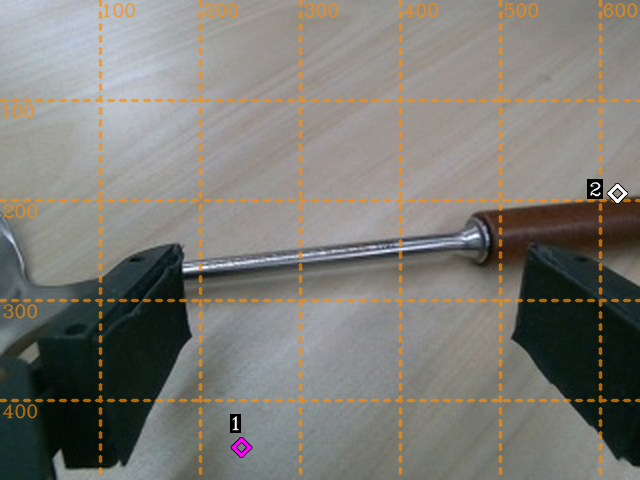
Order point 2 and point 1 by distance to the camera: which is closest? point 1
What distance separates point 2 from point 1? about 6.1 in
